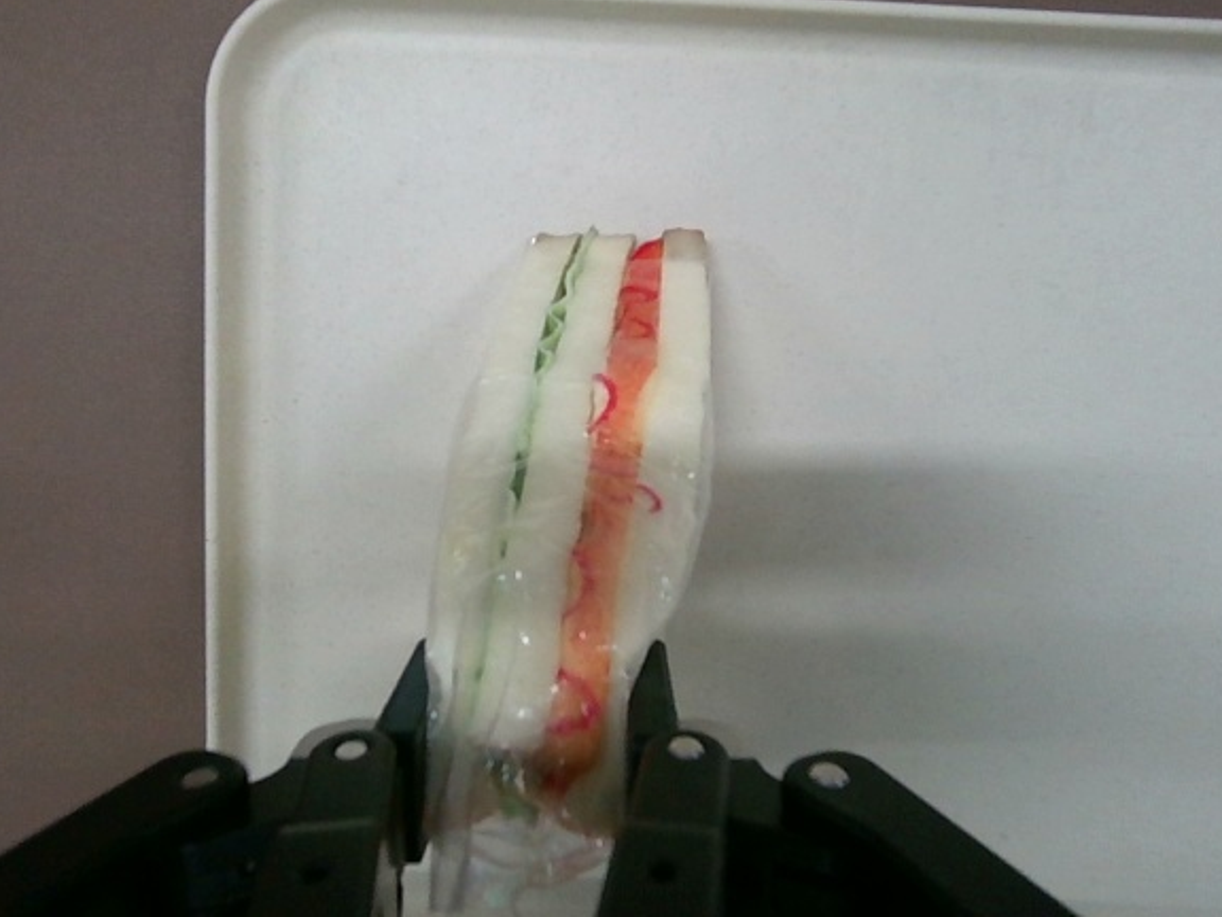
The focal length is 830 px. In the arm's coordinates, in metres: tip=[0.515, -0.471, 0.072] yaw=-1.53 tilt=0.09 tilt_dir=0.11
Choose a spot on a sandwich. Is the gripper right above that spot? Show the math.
Sandwich: at (580, 472)
Where the gripper would land: (545, 682)
Gap right in the picture ≈ 0.008 m
Gap up in the picture ≈ 0.044 m
Picture right, in the arm's axes = (cos(yaw), sin(yaw)) = (cos(-1.53), sin(-1.53)) = (0.041, -0.999)
Picture up, in the arm's axes = (-sin(yaw), cos(yaw)) = (0.999, 0.041)
Move = gap right × picture right + gap up × picture up = 0.008 × (0.041, -0.999) + 0.044 × (0.999, 0.041) = (0.044, -0.006) m
Goal = tip + move = (0.515, -0.471) + (0.044, -0.006) = (0.559, -0.477) m
Length of the move = √(0.044² + (-0.006)²) = 0.044 m
Lined up (within 0.02 m)? 0.044 ≥ 0.02, so no
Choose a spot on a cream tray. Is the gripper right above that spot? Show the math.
Cream tray: at (983, 323)
Where the gripper would land: (545, 682)
Gap right in the picture ≈ 0.117 m
Gap up in the picture ≈ 0.072 m
Picture right, in the arm's axes = (cos(yaw), sin(yaw)) = (cos(-1.53), sin(-1.53)) = (0.041, -0.999)
Picture up, in the arm's axes = (-sin(yaw), cos(yaw)) = (0.999, 0.041)
Move = gap right × picture right + gap up × picture up = 0.117 × (0.041, -0.999) + 0.072 × (0.999, 0.041) = (0.077, -0.114) m
Goal = tip + move = (0.515, -0.471) + (0.077, -0.114) = (0.592, -0.585) m
Length of the move = √(0.077² + (-0.114)²) = 0.138 m
Lined up (within 0.02 m)? 0.138 ≥ 0.02, so no
